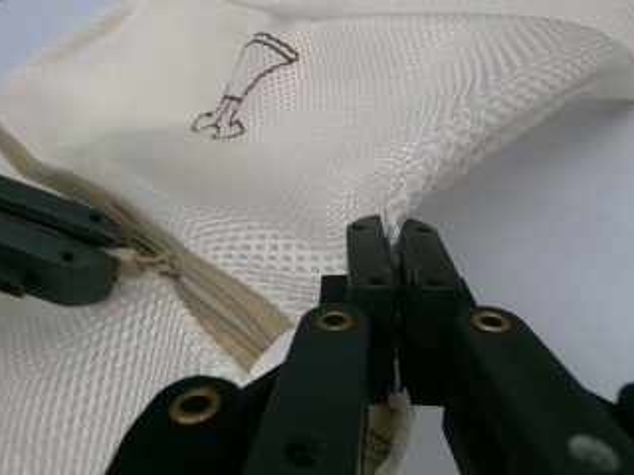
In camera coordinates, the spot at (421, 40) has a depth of 0.211 m.
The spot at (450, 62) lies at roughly 0.196 m from the camera.
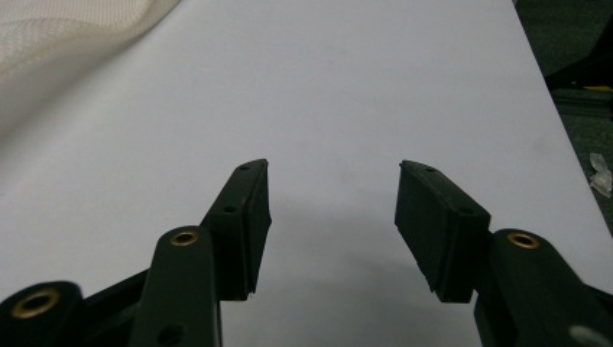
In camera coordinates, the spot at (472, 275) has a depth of 0.072 m.
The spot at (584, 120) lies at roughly 1.021 m from the camera.
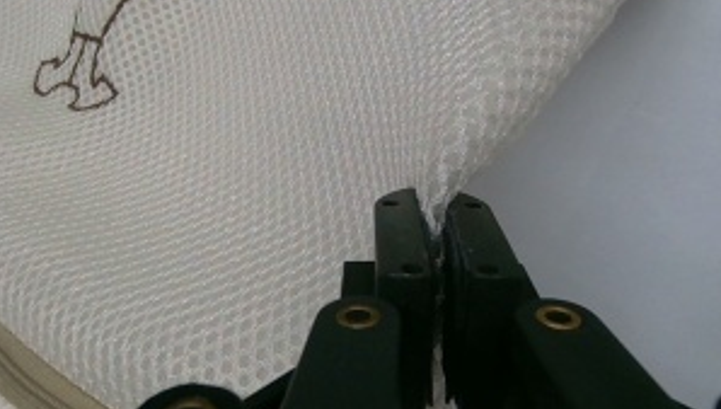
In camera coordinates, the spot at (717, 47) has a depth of 0.180 m.
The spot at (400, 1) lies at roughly 0.162 m from the camera.
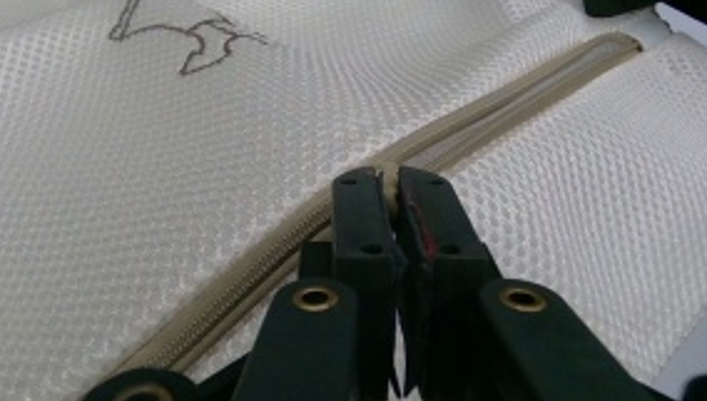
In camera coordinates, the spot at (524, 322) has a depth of 0.070 m.
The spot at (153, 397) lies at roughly 0.061 m from the camera.
